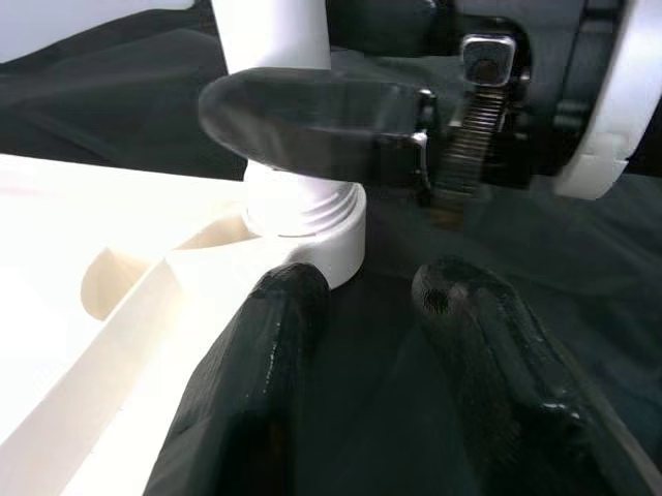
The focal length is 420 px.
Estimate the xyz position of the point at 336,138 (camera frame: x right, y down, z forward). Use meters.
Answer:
(0.000, -0.024, 0.093)

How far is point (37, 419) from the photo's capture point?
12.6 cm

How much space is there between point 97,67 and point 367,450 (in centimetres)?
37.1

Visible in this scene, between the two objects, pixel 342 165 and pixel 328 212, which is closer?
pixel 342 165

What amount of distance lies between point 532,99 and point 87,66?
380 millimetres

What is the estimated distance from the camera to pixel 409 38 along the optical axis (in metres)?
0.112

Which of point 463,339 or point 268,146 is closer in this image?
point 463,339

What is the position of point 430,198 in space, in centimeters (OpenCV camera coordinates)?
(2.3, -1.1, 10.1)

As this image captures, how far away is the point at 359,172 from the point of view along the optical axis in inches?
3.84

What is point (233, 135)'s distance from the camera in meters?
0.104

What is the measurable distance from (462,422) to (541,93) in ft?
0.236

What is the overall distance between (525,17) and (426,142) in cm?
3.4

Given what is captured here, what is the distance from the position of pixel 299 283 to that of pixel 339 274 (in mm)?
96

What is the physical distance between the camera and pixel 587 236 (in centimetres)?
20.8

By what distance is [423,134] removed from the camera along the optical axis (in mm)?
92

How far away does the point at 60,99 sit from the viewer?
30.7cm

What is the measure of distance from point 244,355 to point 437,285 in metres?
0.041

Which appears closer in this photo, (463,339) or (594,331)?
(463,339)

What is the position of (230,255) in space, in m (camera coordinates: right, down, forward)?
(-0.039, 0.003, 0.158)

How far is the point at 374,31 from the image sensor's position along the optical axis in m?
0.115

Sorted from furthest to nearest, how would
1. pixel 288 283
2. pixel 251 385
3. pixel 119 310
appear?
pixel 119 310, pixel 288 283, pixel 251 385

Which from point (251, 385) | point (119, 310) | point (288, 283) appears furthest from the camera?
point (119, 310)

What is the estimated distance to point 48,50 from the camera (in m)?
0.385
